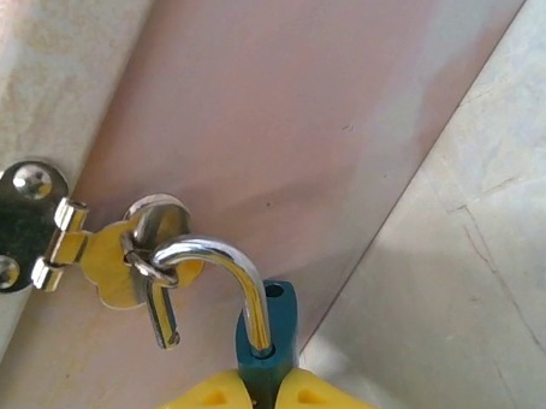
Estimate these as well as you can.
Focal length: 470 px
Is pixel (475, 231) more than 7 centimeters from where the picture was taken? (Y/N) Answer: Y.
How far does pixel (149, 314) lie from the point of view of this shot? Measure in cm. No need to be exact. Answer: About 9 centimeters.
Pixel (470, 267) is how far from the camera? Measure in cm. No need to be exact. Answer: About 10 centimeters.
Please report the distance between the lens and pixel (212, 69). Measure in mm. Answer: About 79 millimeters.
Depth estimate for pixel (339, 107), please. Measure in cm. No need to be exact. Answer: About 9 centimeters.
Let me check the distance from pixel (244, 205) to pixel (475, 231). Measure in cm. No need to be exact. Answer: About 5 centimeters.
